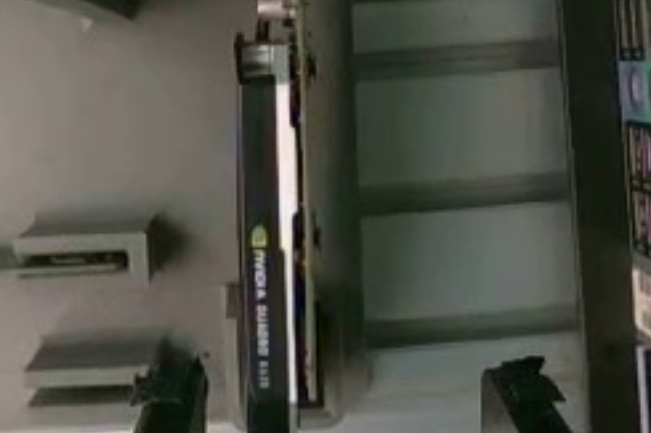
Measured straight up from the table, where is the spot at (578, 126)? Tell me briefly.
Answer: Its height is 17 mm.
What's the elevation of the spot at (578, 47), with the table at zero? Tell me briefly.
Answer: It's 18 mm up.
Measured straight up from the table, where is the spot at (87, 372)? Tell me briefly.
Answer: Its height is 27 mm.
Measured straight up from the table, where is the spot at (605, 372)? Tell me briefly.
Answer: It's 16 mm up.
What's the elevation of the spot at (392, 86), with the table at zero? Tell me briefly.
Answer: Its height is 0 mm.
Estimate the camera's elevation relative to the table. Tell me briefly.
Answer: The camera is at 309 mm.
